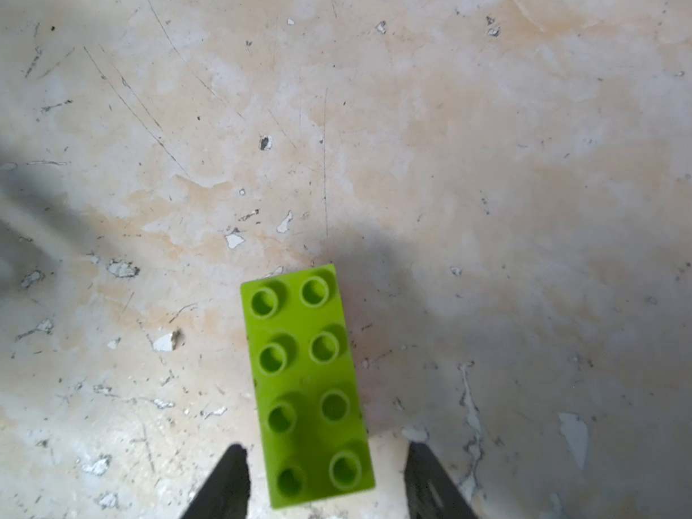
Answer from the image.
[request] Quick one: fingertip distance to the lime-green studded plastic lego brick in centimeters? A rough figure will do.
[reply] ~2 cm.
